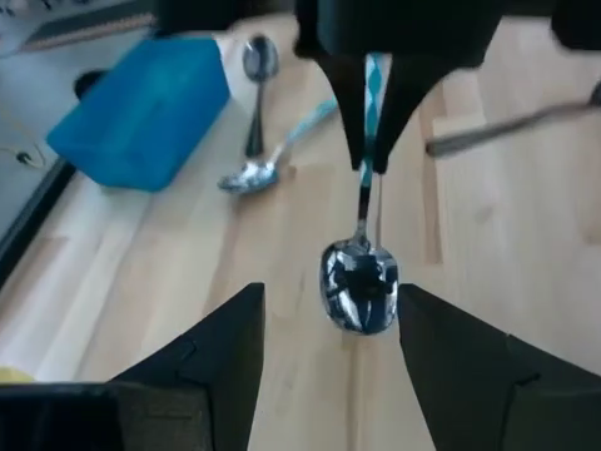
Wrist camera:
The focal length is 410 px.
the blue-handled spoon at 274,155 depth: 15.5 inches
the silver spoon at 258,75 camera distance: 19.1 inches
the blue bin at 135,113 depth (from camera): 19.6 inches
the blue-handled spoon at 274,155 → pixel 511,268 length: 9.0 inches
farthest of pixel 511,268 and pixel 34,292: pixel 34,292
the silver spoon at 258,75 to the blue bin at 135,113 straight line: 6.3 inches
